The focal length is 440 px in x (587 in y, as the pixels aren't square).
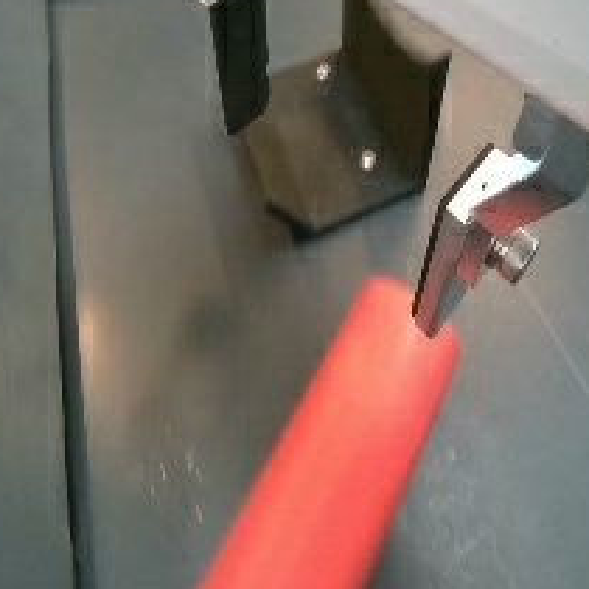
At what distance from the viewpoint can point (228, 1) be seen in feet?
0.50

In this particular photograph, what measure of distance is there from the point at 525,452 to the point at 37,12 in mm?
449

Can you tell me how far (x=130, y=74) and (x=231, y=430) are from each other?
246 millimetres

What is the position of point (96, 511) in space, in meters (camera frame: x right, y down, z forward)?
(-0.093, 0.077, 0.211)

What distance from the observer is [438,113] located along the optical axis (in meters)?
0.24

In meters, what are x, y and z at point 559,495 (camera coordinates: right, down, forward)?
(0.122, 0.069, 0.197)

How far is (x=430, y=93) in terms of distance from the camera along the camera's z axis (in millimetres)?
233

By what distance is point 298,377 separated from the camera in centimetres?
23.1

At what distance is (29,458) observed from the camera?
0.20 meters

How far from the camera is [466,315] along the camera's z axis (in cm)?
23.9

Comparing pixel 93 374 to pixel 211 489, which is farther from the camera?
pixel 93 374

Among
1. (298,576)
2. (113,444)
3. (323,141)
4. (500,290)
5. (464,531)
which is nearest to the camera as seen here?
(298,576)

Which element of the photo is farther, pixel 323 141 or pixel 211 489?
pixel 323 141

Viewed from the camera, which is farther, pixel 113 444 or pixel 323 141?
pixel 323 141

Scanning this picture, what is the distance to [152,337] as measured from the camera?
248 mm

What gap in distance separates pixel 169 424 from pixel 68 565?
6.1cm

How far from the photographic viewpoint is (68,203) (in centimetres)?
29.6

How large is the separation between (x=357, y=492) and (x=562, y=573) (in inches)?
3.79

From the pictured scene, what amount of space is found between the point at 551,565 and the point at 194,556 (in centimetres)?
15.6

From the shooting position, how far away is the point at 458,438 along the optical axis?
212 mm

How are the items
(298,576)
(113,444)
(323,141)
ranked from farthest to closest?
(323,141), (113,444), (298,576)

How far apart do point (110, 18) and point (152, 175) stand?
0.538ft

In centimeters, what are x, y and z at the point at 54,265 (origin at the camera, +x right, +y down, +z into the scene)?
(-14.2, -1.3, 26.2)
